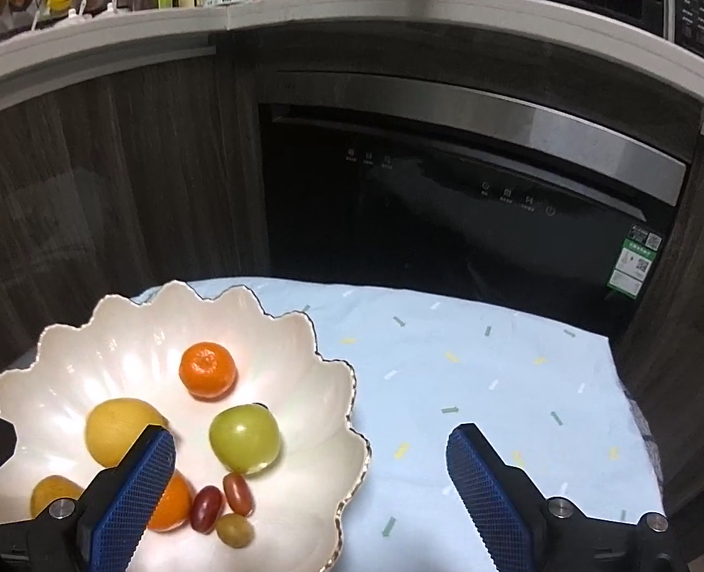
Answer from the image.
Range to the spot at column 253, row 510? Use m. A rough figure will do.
0.21
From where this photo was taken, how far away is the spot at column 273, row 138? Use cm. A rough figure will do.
56
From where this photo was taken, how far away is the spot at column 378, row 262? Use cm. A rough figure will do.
58
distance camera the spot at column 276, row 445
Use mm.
228
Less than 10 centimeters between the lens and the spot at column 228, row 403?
no
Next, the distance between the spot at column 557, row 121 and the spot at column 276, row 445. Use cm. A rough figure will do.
40
